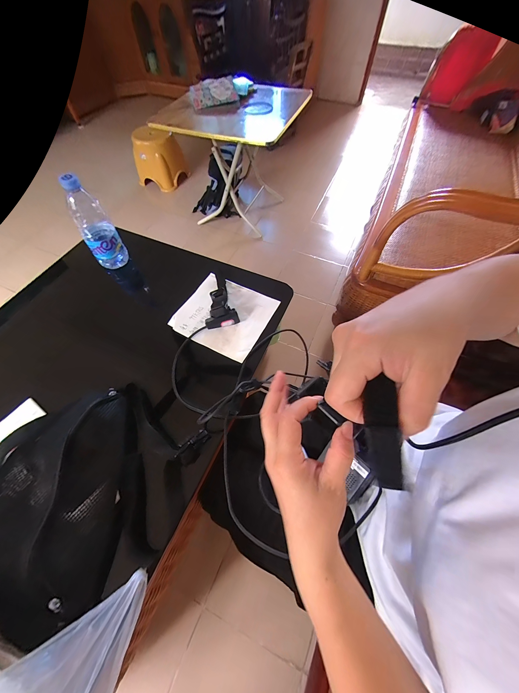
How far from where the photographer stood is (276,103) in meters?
1.713

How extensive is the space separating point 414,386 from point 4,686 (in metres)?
0.465

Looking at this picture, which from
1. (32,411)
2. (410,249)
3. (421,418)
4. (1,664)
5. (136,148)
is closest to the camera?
(421,418)

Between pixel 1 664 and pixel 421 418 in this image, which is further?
pixel 1 664

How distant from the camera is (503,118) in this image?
122.6 centimetres

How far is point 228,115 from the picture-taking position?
1108 mm

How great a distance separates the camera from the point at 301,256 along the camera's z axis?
1.391 meters

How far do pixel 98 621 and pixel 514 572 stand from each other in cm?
39.2

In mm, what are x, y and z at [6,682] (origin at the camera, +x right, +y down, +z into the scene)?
(-248, 328, 235)

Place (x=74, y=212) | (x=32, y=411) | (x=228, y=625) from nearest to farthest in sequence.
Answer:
(x=32, y=411) < (x=74, y=212) < (x=228, y=625)

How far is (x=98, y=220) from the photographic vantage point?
0.520 metres

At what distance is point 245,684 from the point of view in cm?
61.5

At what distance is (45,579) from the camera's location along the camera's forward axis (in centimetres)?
28.3

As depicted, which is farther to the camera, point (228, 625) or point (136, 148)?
point (136, 148)

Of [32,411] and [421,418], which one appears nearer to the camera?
[421,418]

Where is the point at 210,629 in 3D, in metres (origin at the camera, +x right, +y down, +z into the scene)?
(-0.135, 0.783, 0.665)

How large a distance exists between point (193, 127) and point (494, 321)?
1512 mm

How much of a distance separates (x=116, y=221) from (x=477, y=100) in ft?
7.859

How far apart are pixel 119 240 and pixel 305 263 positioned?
41.28 inches

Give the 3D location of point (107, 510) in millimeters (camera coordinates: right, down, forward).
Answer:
(-225, 242, 354)

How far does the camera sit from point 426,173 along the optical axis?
1172 mm

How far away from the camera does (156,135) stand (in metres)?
1.419

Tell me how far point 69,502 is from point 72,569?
78 mm
